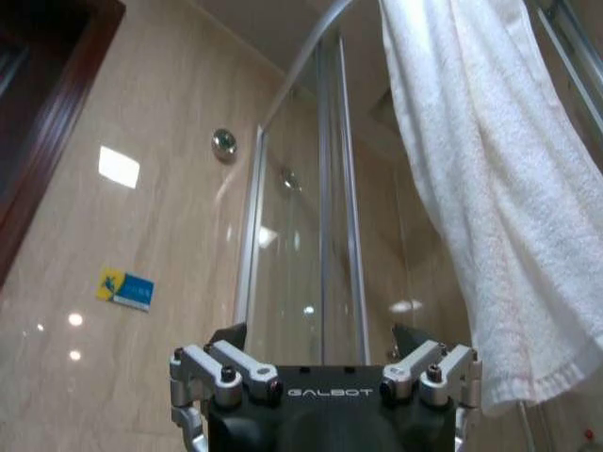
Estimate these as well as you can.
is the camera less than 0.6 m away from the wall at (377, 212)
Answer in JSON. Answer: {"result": false}
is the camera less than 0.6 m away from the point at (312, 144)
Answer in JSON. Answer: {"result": false}
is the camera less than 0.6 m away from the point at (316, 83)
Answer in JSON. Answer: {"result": false}
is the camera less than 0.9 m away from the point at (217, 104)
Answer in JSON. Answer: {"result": false}
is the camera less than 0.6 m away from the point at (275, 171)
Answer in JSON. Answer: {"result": false}
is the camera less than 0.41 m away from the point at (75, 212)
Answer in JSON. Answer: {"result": false}
